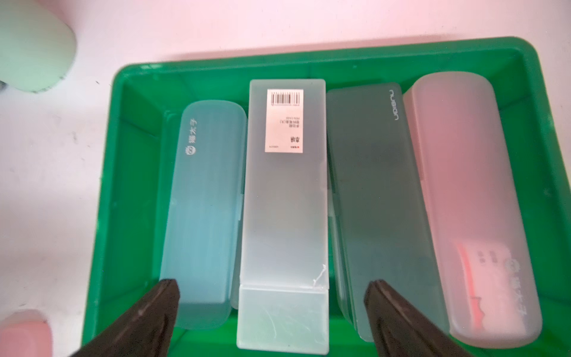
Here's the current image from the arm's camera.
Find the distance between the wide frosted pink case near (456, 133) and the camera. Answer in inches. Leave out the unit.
7.1

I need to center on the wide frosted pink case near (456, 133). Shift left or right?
right

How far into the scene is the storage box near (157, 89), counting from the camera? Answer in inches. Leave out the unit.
8.4

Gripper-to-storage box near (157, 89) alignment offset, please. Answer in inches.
5.1 to the left and 2.8 up

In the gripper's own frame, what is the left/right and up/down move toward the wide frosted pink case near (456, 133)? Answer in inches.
6.2 to the right and 1.6 up

